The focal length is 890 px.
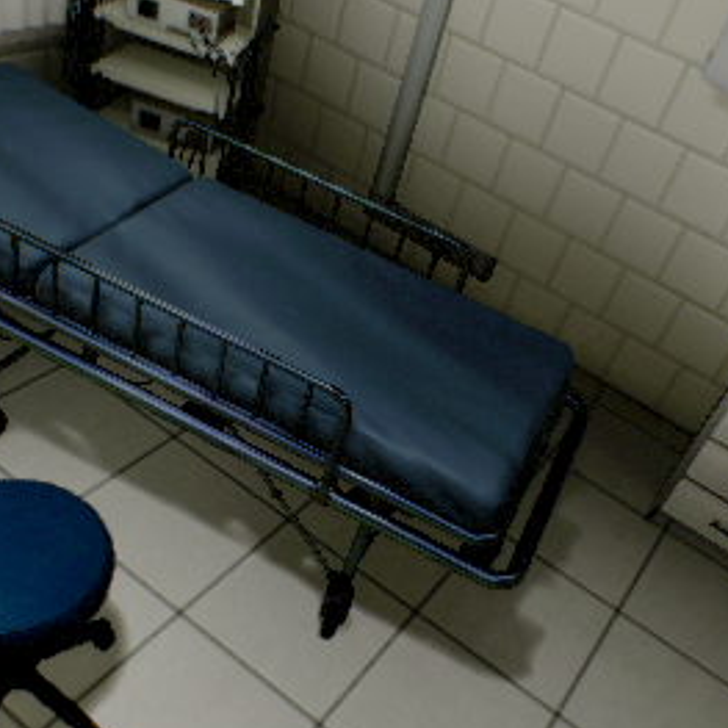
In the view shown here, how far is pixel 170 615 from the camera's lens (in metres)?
2.45

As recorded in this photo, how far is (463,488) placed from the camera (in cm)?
195

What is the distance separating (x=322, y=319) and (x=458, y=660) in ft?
3.58

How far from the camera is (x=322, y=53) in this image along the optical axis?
151 inches

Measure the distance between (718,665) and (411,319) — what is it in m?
1.53

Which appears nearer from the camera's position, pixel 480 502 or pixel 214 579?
pixel 480 502

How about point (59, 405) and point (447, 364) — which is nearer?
point (447, 364)

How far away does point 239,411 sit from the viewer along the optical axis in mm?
2044

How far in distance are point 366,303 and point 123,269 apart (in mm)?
641

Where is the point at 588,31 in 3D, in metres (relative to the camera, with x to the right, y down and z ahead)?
(0.79, -1.16, 3.19)

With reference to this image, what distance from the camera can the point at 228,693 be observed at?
2305 mm

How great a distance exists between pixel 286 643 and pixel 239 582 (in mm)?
241

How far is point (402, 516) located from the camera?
296 centimetres

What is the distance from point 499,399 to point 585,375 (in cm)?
162

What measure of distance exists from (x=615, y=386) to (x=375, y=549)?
4.67ft

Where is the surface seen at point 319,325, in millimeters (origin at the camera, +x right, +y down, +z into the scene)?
(-113, -91, 2285)

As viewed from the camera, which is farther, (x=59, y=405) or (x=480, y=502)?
(x=59, y=405)

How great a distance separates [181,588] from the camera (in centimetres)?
253

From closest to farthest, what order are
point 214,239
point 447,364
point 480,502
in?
point 480,502 → point 447,364 → point 214,239

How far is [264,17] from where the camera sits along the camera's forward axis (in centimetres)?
347

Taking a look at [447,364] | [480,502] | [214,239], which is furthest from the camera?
[214,239]

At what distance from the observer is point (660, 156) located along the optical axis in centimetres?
322

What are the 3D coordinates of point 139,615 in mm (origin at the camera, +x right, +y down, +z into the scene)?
(-622, 707, 2423)
